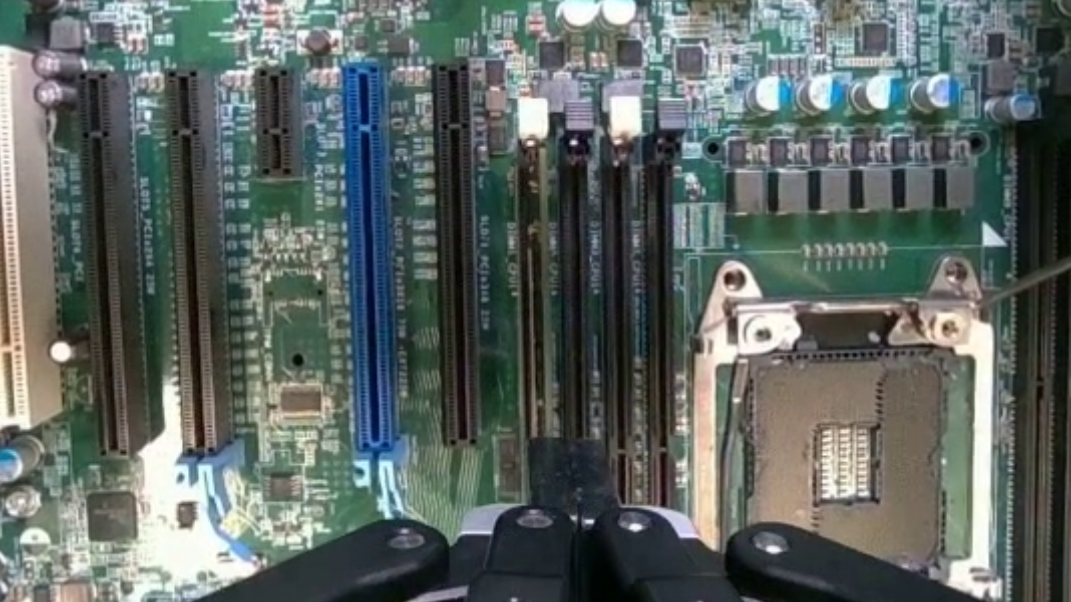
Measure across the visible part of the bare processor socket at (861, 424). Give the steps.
True size ≈ 7.8 cm
Endpoints: (694, 424), (995, 424)
Apparent size = 995 - 694 = 301 px
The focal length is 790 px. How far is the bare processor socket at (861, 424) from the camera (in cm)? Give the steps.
Distance = focal length * true size / apparent size = 790 * 7.8 / 301 = 20.5 cm
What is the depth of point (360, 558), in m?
0.099
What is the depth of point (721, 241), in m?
0.194
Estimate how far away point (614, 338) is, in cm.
19.2
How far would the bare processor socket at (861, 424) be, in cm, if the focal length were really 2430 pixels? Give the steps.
Distance = focal length * true size / apparent size = 2430 * 7.8 / 301 = 63.0 cm
